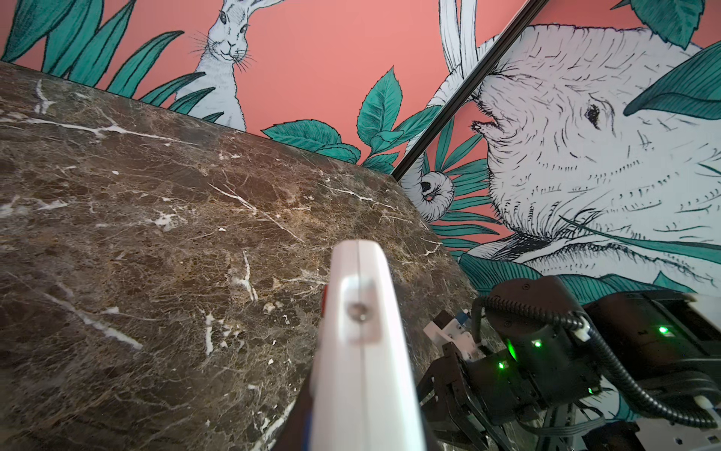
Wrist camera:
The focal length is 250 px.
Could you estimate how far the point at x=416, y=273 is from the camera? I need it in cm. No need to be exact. 58
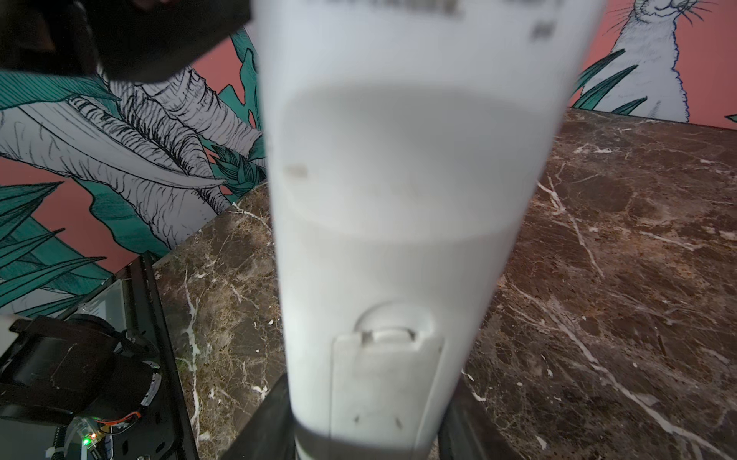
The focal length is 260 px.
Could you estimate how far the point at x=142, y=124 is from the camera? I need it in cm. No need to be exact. 47
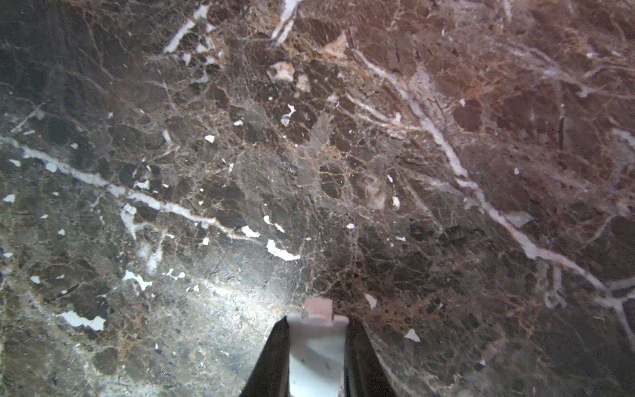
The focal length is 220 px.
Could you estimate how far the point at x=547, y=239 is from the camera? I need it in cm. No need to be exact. 12
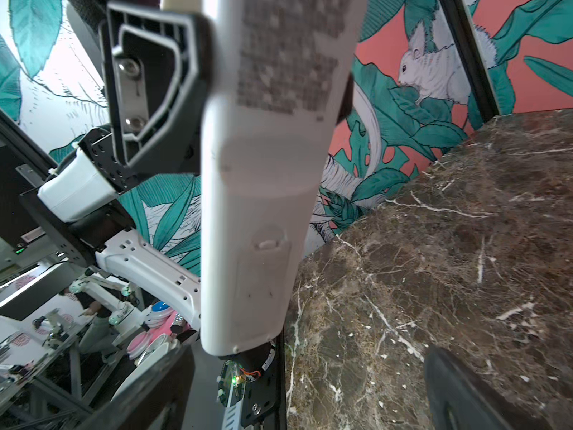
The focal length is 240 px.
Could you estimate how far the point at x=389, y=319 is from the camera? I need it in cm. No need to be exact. 35
